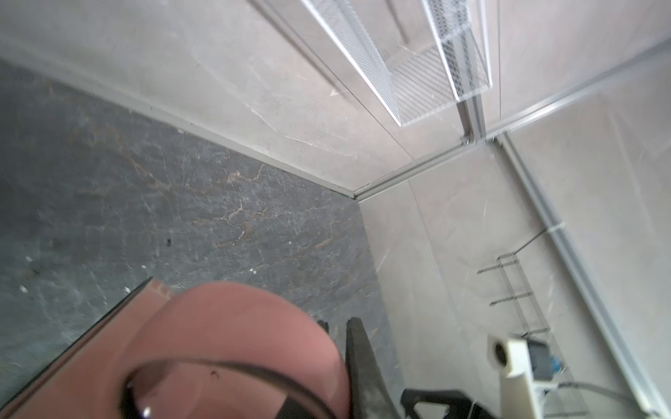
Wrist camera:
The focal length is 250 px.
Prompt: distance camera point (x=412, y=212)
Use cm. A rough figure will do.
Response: approximately 81 cm

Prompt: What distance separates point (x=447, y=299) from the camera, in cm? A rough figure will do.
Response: approximately 72 cm

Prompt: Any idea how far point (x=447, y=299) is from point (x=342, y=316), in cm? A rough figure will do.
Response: approximately 34 cm

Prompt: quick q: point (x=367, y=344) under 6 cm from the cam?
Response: no

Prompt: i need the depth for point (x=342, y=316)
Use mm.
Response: approximately 571 mm

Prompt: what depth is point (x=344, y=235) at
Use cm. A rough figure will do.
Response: approximately 70 cm

